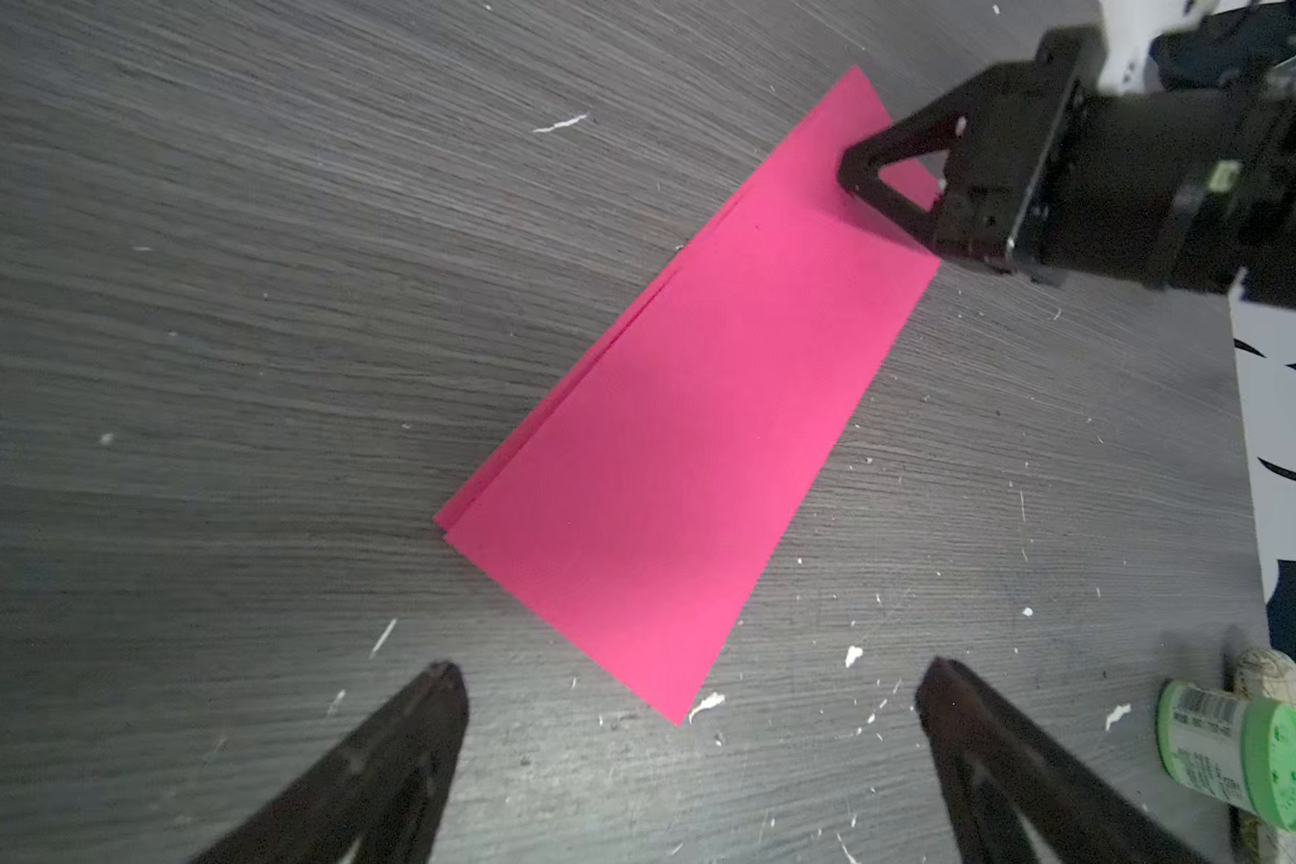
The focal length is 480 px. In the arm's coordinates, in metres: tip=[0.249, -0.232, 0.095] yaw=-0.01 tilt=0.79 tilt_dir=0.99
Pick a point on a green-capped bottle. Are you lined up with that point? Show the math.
Green-capped bottle: at (1232, 751)
Where the gripper would land, going straight down: (572, 617)
Error right in the picture: about 0.417 m
Error up in the picture: about -0.112 m
Picture right, in the arm's axes = (cos(yaw), sin(yaw)) = (cos(-0.01), sin(-0.01)) = (1.000, -0.010)
Picture up, in the arm's axes = (-sin(yaw), cos(yaw)) = (0.010, 1.000)
Move = error right * picture right + error up * picture up = 0.417 * (1.000, -0.010) + (-0.112) * (0.010, 1.000) = (0.416, -0.116) m
New position = tip + move = (0.249, -0.232) + (0.416, -0.116) = (0.665, -0.348) m
Distance to move = sqrt(0.416^2 + (-0.116)^2) = 0.432 m
Lined up (within 0.02 m)? 0.432 >= 0.02, so no
